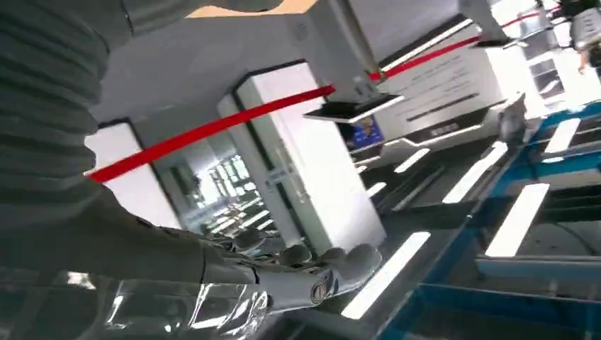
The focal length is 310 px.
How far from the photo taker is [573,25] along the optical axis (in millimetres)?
3133

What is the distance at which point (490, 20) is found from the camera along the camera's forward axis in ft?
9.283

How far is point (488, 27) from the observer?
9.355ft

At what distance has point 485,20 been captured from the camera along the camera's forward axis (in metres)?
2.848
